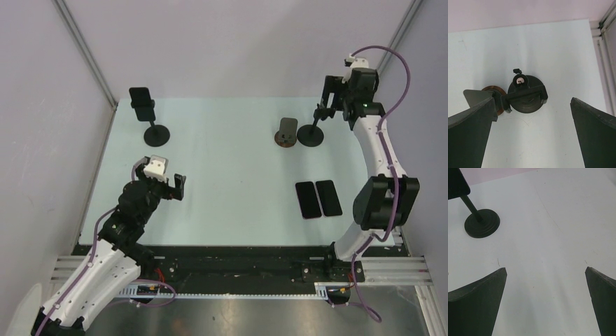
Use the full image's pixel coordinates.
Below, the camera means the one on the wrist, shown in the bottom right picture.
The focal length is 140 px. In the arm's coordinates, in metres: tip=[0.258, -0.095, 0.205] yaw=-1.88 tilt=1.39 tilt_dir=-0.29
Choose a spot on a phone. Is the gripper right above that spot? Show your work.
Phone: pixel (450, 182)
Where the gripper would land: (552, 301)
Offset right in the image: about -0.214 m
Offset up in the image: about 0.224 m
Image right, in the arm's axes = (cos(yaw), sin(yaw)) = (cos(-1.88), sin(-1.88)) = (-0.304, -0.953)
Image up, in the arm's axes = (-sin(yaw), cos(yaw)) = (0.953, -0.304)
Move = offset right * image right + offset up * image up = -0.214 * (-0.304, -0.953) + 0.224 * (0.953, -0.304) = (0.279, 0.136) m
New position = tip + move = (0.258, -0.095) + (0.279, 0.136) = (0.537, 0.041) m
Length of the move = sqrt(0.279^2 + 0.136^2) = 0.310 m
Lined up (within 0.02 m)? 0.310 >= 0.02, so no
